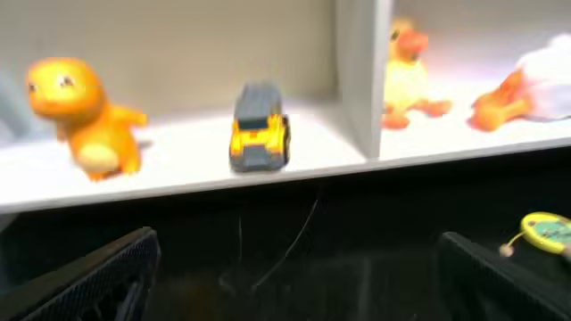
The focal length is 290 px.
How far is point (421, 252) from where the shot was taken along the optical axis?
31.7cm

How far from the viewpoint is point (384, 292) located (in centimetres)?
28.5

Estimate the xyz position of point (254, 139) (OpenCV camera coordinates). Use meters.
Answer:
(-0.024, -0.021, 0.288)

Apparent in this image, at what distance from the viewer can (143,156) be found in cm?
37.1

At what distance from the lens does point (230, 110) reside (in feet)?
1.477

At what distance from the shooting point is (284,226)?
37.5 cm

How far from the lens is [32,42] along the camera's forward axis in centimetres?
41.6

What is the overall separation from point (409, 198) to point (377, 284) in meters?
0.141

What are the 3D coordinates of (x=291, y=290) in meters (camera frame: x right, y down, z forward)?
(0.013, 0.135, 0.301)

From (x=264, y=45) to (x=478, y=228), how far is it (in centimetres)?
36.6

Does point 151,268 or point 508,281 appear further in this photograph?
point 151,268

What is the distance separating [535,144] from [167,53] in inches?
18.64

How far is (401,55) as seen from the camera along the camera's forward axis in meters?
0.341

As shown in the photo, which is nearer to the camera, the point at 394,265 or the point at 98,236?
the point at 394,265

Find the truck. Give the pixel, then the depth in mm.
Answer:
(260, 127), 292 mm

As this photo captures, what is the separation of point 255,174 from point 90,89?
0.183m

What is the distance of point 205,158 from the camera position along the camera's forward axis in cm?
34.8

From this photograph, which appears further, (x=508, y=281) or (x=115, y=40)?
(x=115, y=40)
